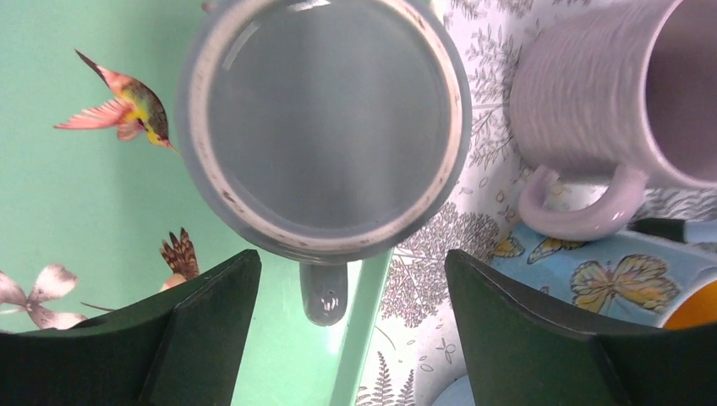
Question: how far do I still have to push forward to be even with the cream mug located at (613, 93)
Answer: 0.054 metres.

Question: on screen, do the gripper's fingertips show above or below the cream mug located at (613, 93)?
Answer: Below.

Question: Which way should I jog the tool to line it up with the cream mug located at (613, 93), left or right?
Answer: Right.

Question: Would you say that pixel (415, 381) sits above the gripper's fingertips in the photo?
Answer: No.

